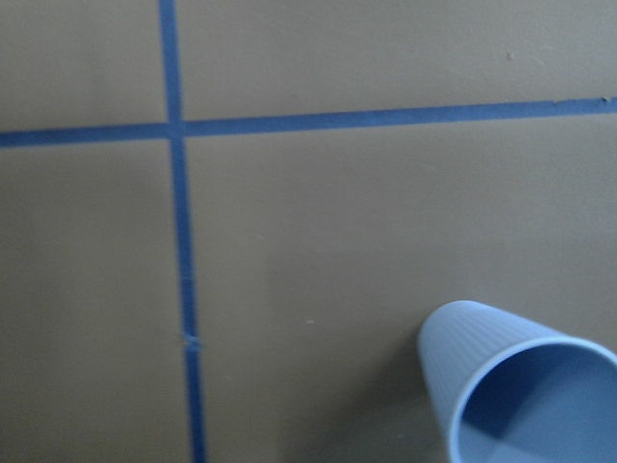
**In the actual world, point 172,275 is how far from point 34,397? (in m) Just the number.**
0.118

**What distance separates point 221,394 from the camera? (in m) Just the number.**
0.287

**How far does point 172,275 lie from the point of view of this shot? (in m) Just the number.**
0.278

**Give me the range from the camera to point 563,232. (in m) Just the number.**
0.282

